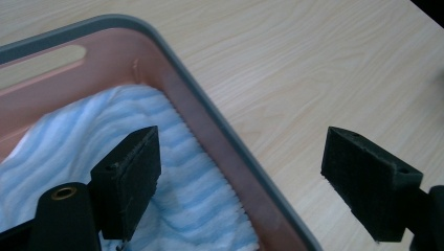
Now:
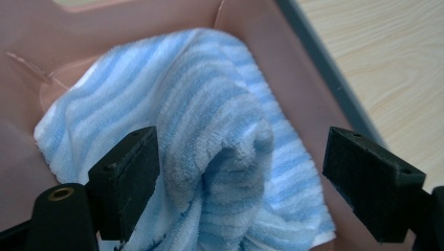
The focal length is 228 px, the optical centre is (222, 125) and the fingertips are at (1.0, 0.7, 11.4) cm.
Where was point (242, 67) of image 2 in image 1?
[159, 114]
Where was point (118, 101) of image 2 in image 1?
[49, 165]
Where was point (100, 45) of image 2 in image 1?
[29, 117]
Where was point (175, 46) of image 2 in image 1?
[100, 105]
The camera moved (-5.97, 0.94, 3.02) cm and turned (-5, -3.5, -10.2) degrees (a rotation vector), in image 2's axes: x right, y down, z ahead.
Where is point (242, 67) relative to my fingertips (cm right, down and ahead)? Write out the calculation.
Match in image 1: (159, 114)
Lens distortion: small
Corrected for the turn = (159, 114) rotated by (5, 3.5, 10.2) degrees = (178, 85)
Disparity in x = 178 - 242 = -64 px
Pixels from centre = 178 - 222 = -44 px
Depth = (focal length * move right - pixels from centre * move ahead) / disparity = (228 * (-5.97) - (-44) * 3.02) / (-64) = (-1361.16 - (-132.88)) / (-64) = -1228.28 / (-64) = 19.2 cm
Right of the camera = (x - centre x) * depth / focal length = (242 - 222) * 19.2 / 228 = 1.7 cm
Down from the camera = (y - centre y) * depth / focal length = (67 - 125) * 19.2 / 228 = -4.9 cm
Offset = (right, down, depth) - fingertips = (1.7, -4.9, 19.2) - (1.0, 0.7, 11.4) = (0.7, -5.6, 7.8) cm
Between the fingers? no
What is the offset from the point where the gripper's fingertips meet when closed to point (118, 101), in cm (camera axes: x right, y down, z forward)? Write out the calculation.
Match in image 1: (49, 165)
Lens distortion: small
Corrected for the turn = (49, 165) rotated by (5, 3.5, 10.2) degrees = (68, 115)
Disparity in x = 68 - 118 = -50 px
Pixels from centre = 68 - 222 = -154 px
Depth = (focal length * move right - pixels from centre * move ahead) / disparity = (228 * (-5.97) - (-154) * 3.02) / (-50) = (-1361.16 - (-465.08)) / (-50) = -896.08 / (-50) = 17.9 cm
Right of the camera = (x - centre x) * depth / focal length = (118 - 222) * 17.9 / 228 = -8.2 cm
Down from the camera = (y - centre y) * depth / focal length = (101 - 125) * 17.9 / 228 = -1.9 cm
Offset = (right, down, depth) - fingertips = (-8.2, -1.9, 17.9) - (1.0, 0.7, 11.4) = (-9.2, -2.6, 6.5) cm
Between the fingers? no
